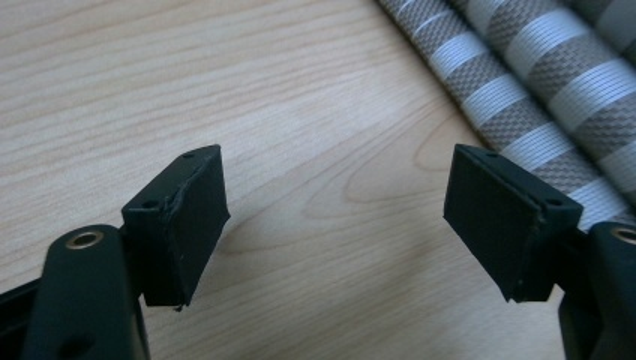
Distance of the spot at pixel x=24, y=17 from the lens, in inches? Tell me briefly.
The estimated depth of the spot at pixel x=24, y=17 from the camera is 5.5 inches.
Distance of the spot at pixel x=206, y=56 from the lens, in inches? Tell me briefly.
The estimated depth of the spot at pixel x=206, y=56 from the camera is 5.4 inches.
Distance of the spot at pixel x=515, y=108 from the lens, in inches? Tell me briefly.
The estimated depth of the spot at pixel x=515, y=108 from the camera is 4.4 inches.
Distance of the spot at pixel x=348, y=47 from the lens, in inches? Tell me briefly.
The estimated depth of the spot at pixel x=348, y=47 from the camera is 5.6 inches.
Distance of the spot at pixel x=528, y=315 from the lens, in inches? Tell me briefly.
The estimated depth of the spot at pixel x=528, y=315 from the camera is 4.0 inches.
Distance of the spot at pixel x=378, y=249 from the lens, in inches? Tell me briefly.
The estimated depth of the spot at pixel x=378, y=249 from the camera is 4.2 inches.
